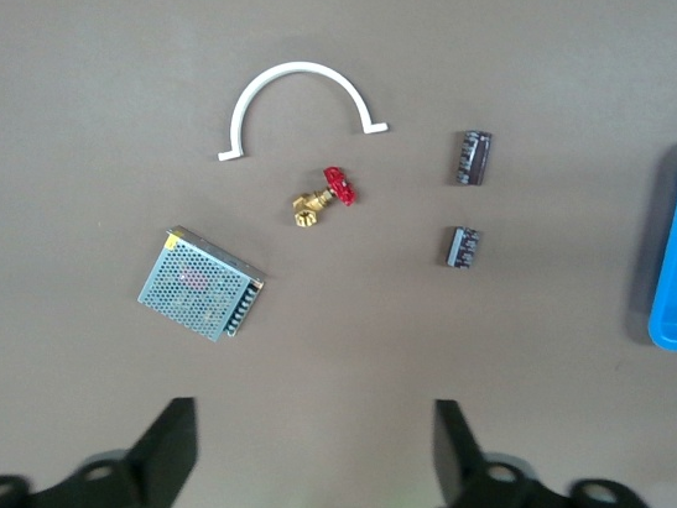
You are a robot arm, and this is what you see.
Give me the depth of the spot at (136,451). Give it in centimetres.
12.1 cm
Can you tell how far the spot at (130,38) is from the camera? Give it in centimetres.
55.3 cm
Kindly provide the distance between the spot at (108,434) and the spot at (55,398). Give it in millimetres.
88 mm
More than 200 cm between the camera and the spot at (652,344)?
no
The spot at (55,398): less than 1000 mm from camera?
yes
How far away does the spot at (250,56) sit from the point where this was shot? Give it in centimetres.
55.4 cm
